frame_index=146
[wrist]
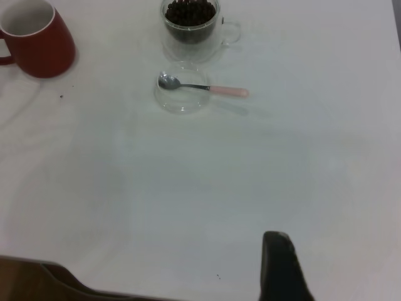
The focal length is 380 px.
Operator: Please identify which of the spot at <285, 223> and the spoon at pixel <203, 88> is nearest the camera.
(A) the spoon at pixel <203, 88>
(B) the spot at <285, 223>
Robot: B
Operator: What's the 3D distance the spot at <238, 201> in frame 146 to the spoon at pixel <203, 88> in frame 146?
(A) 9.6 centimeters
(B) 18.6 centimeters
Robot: B
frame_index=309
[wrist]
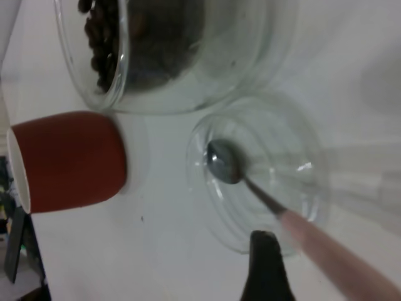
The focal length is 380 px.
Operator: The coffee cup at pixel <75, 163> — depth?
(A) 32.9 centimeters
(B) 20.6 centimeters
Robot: A
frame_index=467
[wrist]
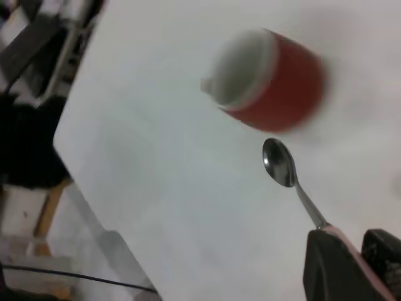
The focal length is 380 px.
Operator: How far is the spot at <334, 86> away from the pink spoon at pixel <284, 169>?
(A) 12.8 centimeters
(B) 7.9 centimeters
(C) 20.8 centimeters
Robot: C
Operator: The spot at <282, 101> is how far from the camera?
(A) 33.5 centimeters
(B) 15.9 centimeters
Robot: A
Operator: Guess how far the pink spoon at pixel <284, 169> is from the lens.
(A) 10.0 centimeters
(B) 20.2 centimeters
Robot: B
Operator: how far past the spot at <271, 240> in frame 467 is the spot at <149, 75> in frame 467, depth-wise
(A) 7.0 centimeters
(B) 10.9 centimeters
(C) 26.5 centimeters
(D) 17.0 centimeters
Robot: C
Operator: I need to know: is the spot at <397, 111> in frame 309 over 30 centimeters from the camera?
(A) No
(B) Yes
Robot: A
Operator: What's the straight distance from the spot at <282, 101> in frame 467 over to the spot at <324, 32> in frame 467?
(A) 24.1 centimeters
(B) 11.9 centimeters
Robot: B
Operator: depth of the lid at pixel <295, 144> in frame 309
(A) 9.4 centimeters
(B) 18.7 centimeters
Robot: B
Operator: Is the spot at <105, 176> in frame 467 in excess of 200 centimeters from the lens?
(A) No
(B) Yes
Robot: A
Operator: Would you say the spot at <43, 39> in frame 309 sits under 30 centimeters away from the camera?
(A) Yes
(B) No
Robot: B
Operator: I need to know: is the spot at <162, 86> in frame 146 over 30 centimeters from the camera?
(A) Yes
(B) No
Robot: A
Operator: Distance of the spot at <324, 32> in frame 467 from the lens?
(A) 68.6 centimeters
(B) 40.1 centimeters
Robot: B
